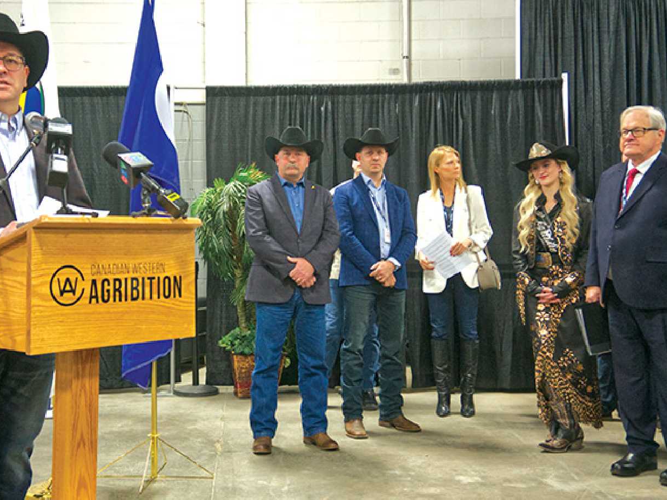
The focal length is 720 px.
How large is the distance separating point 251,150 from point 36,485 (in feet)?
11.2

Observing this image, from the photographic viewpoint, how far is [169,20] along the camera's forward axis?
670 centimetres

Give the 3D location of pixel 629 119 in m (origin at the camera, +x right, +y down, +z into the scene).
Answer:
(1.36, -0.60, 3.35)

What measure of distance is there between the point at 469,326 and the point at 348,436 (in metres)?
1.28

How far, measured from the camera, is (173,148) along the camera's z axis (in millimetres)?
3606

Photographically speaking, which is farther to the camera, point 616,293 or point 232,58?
point 232,58

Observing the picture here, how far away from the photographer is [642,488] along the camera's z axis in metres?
3.12

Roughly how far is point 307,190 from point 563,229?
1347 mm

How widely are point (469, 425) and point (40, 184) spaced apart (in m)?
3.17

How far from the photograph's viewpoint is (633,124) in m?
3.33

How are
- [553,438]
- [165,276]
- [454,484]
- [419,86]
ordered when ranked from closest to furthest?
[165,276] < [454,484] < [553,438] < [419,86]

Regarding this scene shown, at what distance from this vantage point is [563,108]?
5730 millimetres

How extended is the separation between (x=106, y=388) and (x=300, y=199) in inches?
110

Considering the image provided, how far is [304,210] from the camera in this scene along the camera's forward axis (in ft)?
12.5

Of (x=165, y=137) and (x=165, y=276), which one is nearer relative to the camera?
(x=165, y=276)

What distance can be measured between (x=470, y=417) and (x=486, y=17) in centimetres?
390

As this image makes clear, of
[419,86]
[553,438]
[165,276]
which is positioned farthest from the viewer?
[419,86]

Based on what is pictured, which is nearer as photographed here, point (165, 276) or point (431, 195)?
point (165, 276)

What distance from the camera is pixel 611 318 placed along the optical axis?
11.3 ft

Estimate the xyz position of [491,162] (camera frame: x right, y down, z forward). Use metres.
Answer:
(1.26, -0.70, 5.79)

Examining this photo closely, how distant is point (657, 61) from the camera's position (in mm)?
5937

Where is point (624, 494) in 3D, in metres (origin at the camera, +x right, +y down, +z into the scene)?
(1.20, 1.01, 3.02)

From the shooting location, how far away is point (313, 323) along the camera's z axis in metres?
3.70
